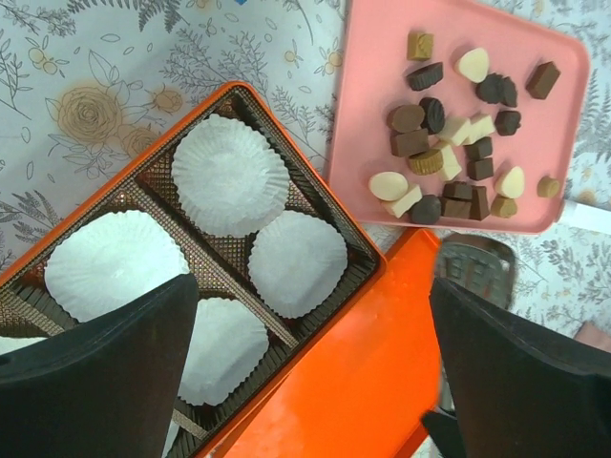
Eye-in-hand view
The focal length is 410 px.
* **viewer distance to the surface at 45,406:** 6.7 centimeters.
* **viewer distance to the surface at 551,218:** 47.9 centimeters.
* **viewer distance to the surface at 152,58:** 31.2 centimeters.
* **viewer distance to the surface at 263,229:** 34.6 centimeters.
